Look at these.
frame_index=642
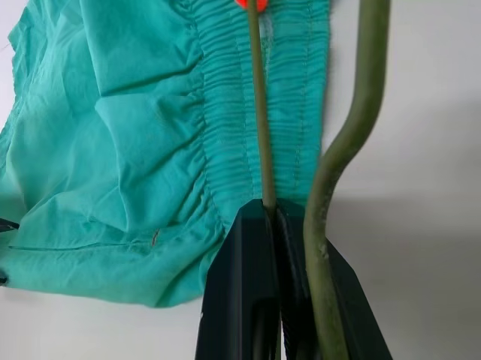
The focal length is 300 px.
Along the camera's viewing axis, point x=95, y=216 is 14.7 centimetres out.
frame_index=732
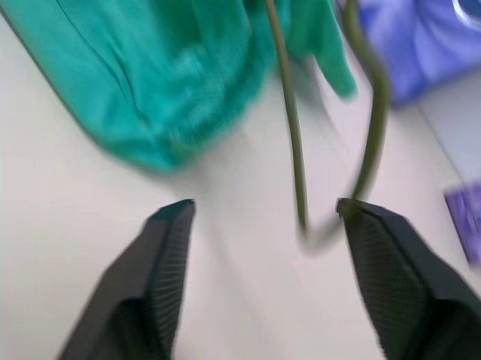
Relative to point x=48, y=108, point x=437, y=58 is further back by 29.4 centimetres.
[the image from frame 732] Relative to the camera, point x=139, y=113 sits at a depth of 15.0 centimetres.
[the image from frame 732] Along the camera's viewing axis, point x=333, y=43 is 26.2 centimetres out.
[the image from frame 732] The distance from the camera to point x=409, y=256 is 6.5 centimetres.
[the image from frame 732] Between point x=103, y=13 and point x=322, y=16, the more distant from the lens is point x=322, y=16.
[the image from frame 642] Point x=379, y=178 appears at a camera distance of 9.7 centimetres.
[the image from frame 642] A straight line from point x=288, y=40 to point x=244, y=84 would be 2.2 centimetres long.
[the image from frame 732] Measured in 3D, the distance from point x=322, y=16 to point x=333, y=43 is 2.6 centimetres.
